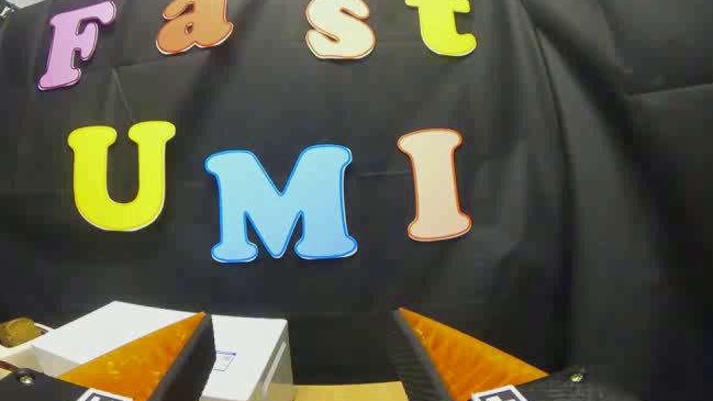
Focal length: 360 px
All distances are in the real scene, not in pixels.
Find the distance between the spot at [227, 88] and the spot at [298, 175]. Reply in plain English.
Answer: Straight-line distance, the spot at [227, 88] to the spot at [298, 175]: 302 mm.
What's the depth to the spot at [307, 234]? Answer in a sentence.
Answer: Along the camera's viewing axis, the spot at [307, 234] is 806 mm out.
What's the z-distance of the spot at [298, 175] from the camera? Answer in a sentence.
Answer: From the lens, the spot at [298, 175] is about 801 mm away.
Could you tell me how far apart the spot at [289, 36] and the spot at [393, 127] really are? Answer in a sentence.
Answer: The estimated distance from the spot at [393, 127] to the spot at [289, 36] is 380 mm.
